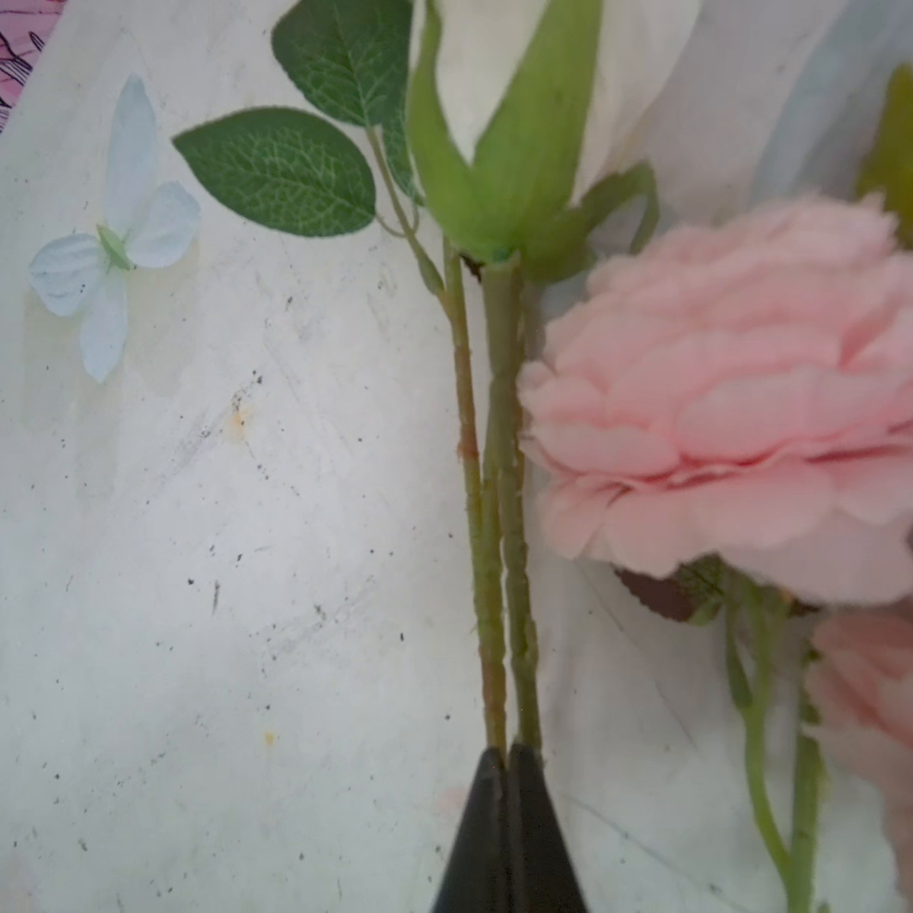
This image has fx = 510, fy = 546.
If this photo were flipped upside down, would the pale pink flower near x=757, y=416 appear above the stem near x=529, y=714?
no
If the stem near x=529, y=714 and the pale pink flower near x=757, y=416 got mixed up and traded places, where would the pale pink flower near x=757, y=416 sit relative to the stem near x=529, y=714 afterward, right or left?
left
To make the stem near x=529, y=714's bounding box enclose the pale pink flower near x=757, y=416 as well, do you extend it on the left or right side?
right
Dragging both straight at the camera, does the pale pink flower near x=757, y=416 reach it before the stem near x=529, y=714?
yes
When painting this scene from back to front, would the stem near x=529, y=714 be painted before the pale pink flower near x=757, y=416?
yes
